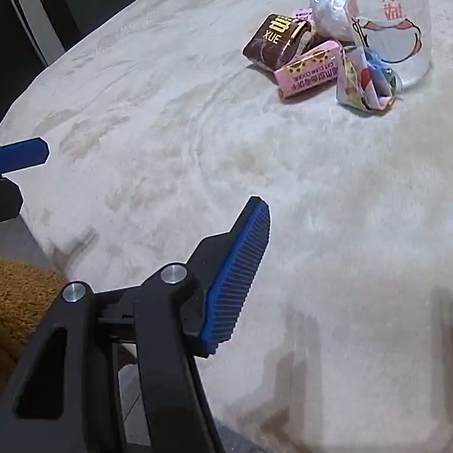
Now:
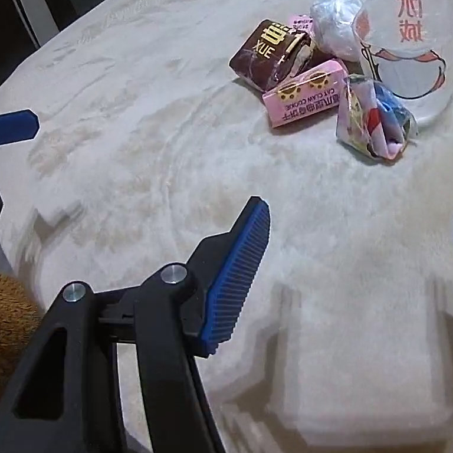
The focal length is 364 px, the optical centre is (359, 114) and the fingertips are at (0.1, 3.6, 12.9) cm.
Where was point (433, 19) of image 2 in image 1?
out of view
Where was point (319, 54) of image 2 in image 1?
[319, 38]
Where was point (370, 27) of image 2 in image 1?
[359, 9]
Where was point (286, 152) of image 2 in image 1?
[296, 114]
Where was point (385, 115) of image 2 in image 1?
[374, 73]
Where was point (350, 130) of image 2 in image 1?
[348, 90]
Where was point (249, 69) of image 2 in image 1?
[260, 54]
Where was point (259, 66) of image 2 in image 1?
[269, 51]
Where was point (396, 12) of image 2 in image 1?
out of view
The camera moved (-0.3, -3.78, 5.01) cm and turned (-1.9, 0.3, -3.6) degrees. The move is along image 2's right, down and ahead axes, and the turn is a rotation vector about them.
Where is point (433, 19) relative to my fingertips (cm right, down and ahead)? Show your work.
In image 1: out of view, so can't triangulate
Depth ≈ 21.6 cm
Right of the camera ≈ 4.6 cm
Down from the camera ≈ -5.9 cm
From the fingertips = (right, down, depth) - fingertips = (4.6, -5.9, 21.6) - (0.1, 3.6, 12.9) = (4.5, -9.5, 8.7) cm
Would the fingertips close on that exact spot? no
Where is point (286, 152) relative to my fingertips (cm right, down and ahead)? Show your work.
In image 1: (296, 114)
Lens distortion: small
Without the rotation = (296, 114) rotated by (1.9, -0.3, 3.6) degrees = (294, 98)
Disparity in y = 98 - 152 = -54 px
Pixels from centre = 98 - 114 = -16 px
Depth = (focal length · move down - pixels from centre · move ahead) / disparity = (364 · (-3.78) - (-16) · 5.01) / (-54) = (-1375.92 - (-80.16)) / (-54) = -1295.76 / (-54) = 24.0 cm
Right of the camera = (x - centre x) · depth / focal length = (286 - 359) · 24.0 / 364 = -4.8 cm
Down from the camera = (y - centre y) · depth / focal length = (152 - 114) · 24.0 / 364 = 2.5 cm
From the fingertips = (right, down, depth) - fingertips = (-4.8, 2.5, 24.0) - (0.1, 3.6, 12.9) = (-4.9, -1.1, 11.1) cm
Would the fingertips close on that exact spot? no
